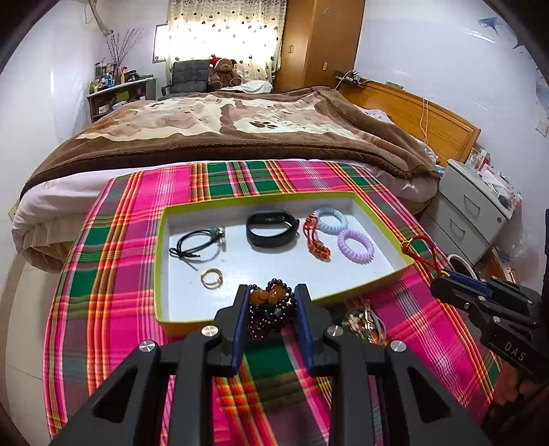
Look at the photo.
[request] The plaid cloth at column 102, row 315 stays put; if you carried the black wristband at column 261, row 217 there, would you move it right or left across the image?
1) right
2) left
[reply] 2
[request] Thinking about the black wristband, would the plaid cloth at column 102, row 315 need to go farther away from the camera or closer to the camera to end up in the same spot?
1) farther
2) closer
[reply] 1
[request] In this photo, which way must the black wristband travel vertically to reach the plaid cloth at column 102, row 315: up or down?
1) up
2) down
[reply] 2
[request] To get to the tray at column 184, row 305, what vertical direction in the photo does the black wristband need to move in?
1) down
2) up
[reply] 1
